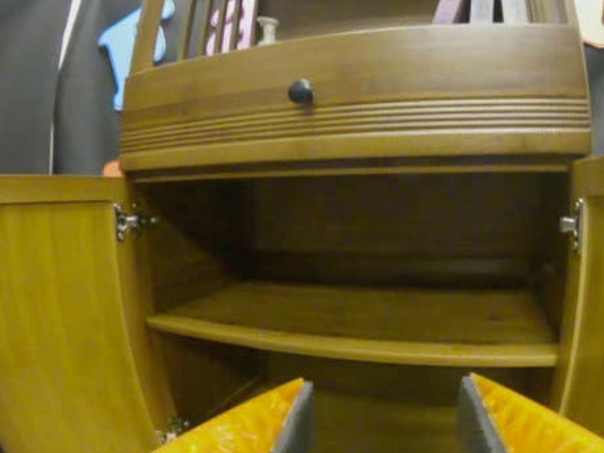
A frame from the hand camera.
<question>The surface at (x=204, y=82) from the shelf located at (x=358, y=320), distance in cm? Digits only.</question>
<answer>41.2</answer>
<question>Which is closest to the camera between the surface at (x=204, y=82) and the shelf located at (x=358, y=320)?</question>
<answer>surface at (x=204, y=82)</answer>
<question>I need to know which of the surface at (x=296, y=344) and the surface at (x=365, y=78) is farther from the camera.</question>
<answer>surface at (x=296, y=344)</answer>
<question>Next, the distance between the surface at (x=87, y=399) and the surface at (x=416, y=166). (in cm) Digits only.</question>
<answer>50.2</answer>
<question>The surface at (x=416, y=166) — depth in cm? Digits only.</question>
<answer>39.7</answer>
